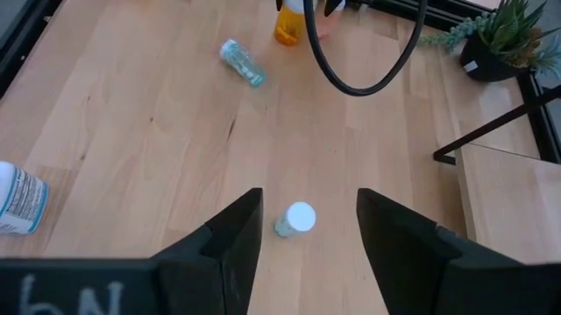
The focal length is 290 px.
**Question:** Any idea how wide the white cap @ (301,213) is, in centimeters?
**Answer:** Around 3 centimeters across.

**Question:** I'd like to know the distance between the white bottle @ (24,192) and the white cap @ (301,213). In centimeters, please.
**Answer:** 23 centimeters or so.

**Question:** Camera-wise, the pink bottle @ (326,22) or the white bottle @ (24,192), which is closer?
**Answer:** The closer one is the white bottle.

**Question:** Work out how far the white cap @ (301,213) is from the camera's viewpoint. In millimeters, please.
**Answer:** Its depth is about 253 millimeters.

